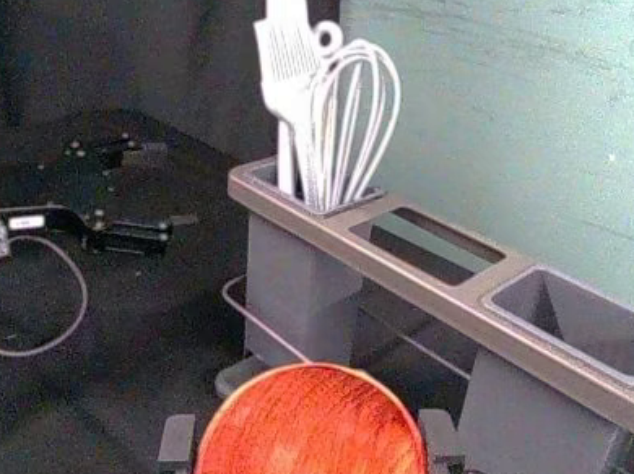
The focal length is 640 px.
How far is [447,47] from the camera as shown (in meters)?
0.864

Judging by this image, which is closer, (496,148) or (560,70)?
(560,70)

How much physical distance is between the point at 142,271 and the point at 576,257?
22.31 inches

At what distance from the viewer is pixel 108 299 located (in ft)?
1.662

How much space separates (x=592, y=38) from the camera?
2.431ft

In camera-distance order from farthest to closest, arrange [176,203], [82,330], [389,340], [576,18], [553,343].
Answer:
[576,18]
[176,203]
[389,340]
[82,330]
[553,343]

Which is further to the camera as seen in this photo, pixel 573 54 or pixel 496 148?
pixel 496 148

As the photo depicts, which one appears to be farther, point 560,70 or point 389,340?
point 560,70

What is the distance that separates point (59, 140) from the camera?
795 mm

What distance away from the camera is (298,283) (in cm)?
35.1

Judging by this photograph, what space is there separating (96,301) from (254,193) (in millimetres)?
229

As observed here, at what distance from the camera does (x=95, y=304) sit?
50.0cm

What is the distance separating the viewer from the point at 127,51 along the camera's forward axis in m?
0.861

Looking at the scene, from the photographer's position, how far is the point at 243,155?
3.404 feet

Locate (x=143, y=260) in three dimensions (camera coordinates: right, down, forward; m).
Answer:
(-0.155, 0.021, 0.563)

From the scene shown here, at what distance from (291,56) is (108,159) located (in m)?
0.198

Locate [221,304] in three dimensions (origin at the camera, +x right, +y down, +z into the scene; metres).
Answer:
(-0.078, 0.055, 0.522)

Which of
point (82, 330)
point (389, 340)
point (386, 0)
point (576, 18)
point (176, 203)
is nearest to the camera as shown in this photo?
point (82, 330)

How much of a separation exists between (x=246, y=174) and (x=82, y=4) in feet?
1.891

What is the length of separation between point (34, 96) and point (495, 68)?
604mm

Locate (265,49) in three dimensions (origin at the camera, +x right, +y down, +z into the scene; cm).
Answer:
(-2.6, -9.4, 31.4)

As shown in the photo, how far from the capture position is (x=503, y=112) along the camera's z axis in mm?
843

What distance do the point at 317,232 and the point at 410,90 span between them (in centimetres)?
66.1
